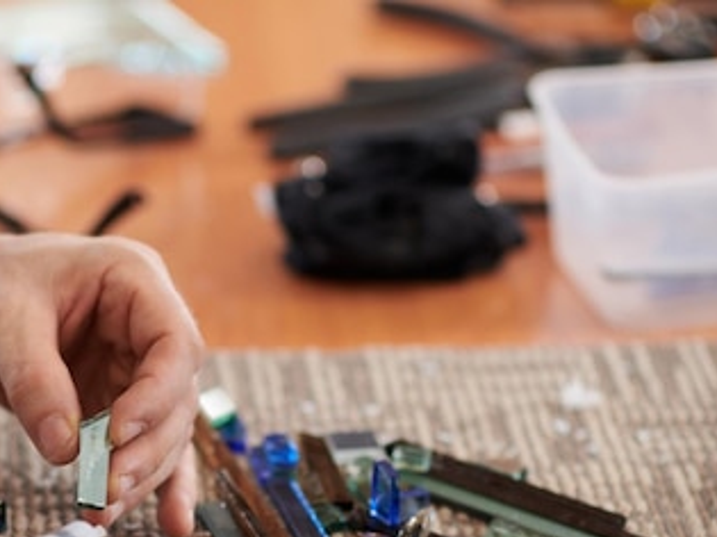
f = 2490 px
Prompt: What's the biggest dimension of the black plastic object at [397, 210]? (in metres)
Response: About 0.131 metres.

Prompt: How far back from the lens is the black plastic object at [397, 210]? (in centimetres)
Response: About 141.8 centimetres.

